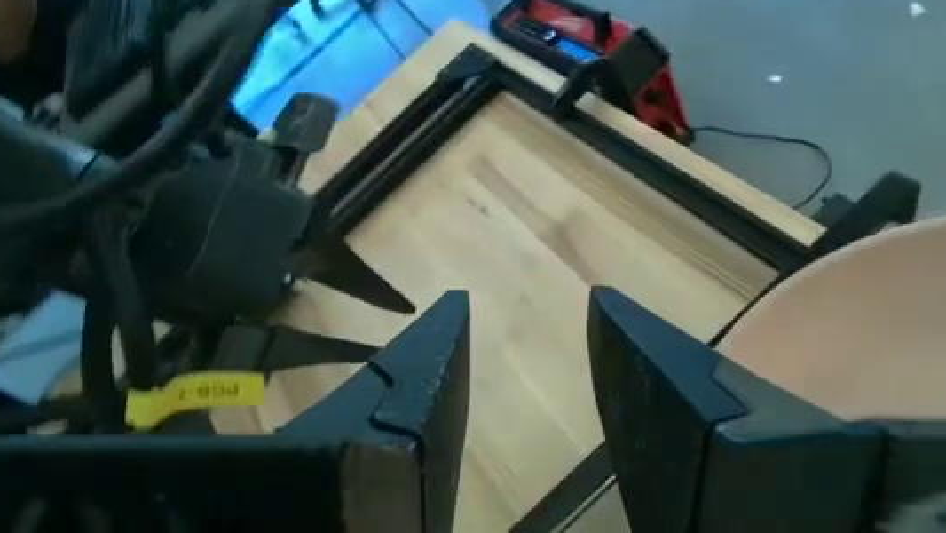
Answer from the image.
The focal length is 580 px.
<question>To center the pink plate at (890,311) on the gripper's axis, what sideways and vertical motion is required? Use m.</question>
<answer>To line the gripper up with the pink plate at (890,311) in its own frame, it should move 0.115 m right and 0.032 m down.</answer>
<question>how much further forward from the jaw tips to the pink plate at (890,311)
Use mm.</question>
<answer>Around 56 mm forward.</answer>
